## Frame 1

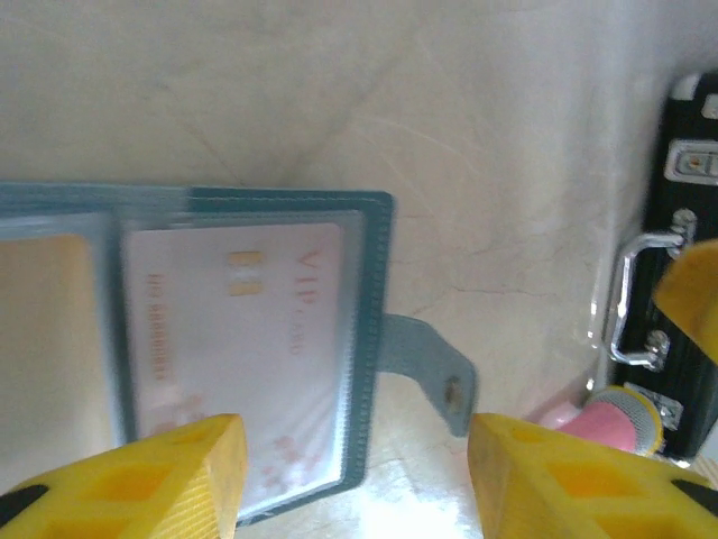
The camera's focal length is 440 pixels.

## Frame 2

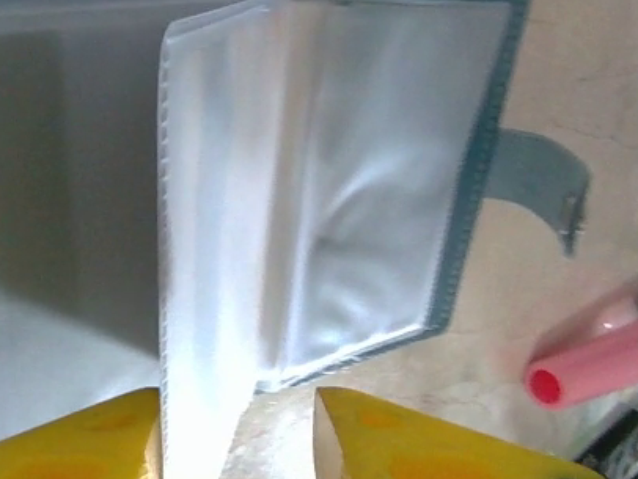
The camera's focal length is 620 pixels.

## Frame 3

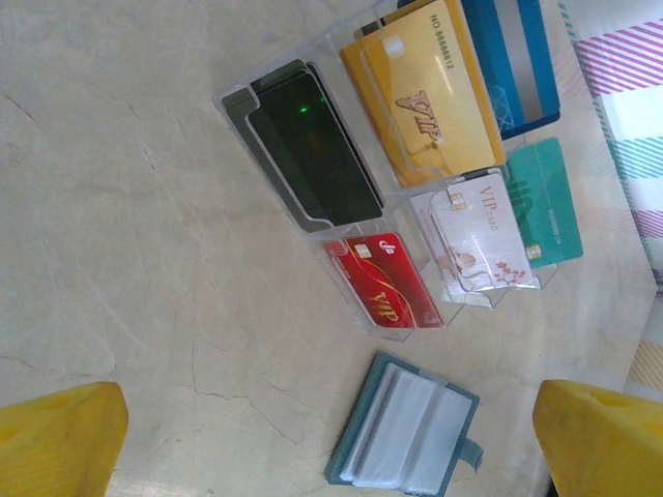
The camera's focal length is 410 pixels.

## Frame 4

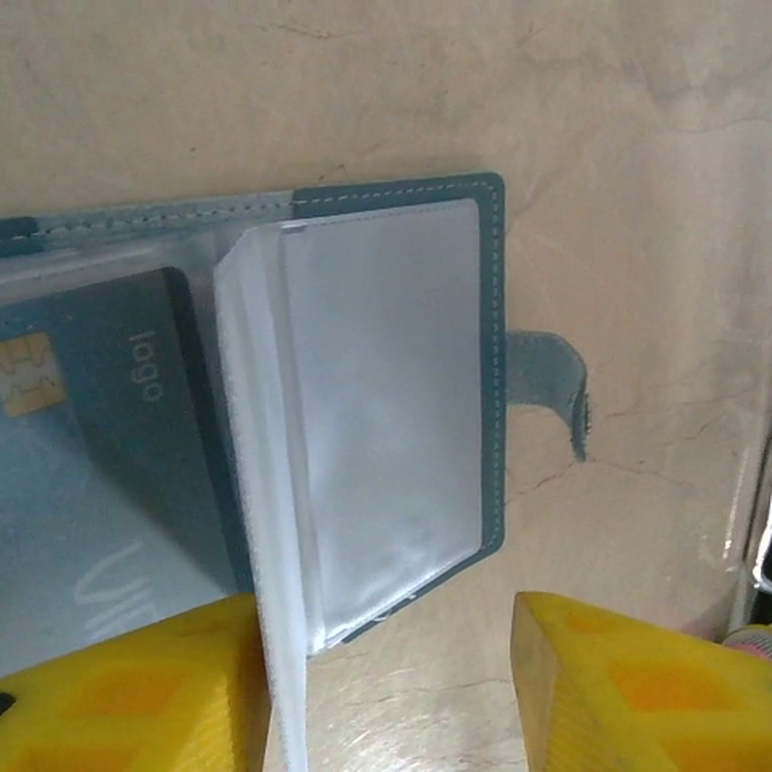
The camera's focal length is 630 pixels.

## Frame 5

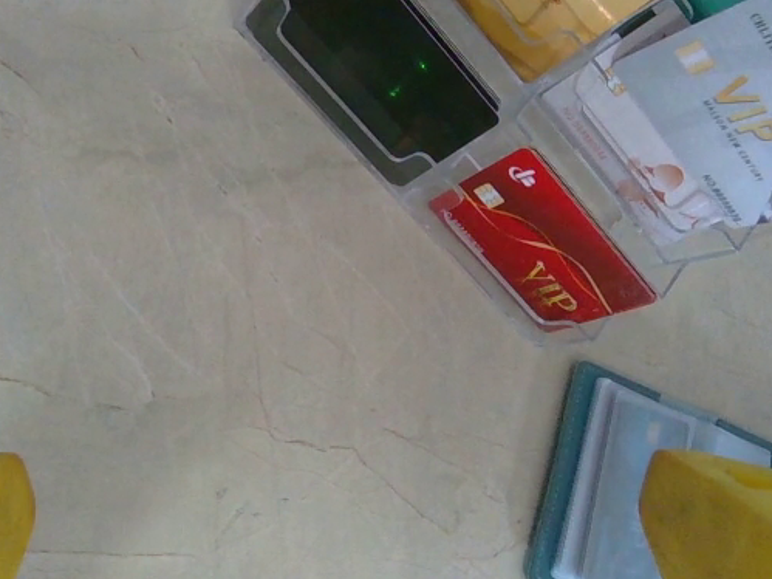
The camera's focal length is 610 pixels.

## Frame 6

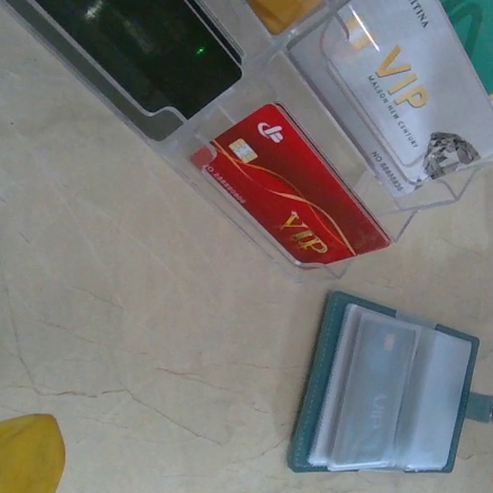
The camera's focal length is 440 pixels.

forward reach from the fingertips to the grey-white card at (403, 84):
12.2 cm
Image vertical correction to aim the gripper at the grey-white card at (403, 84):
up
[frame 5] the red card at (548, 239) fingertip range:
18.3 cm
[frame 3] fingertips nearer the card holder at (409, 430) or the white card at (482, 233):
the white card
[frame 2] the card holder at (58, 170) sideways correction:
left by 3.2 cm
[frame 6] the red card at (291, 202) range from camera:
20.3 cm
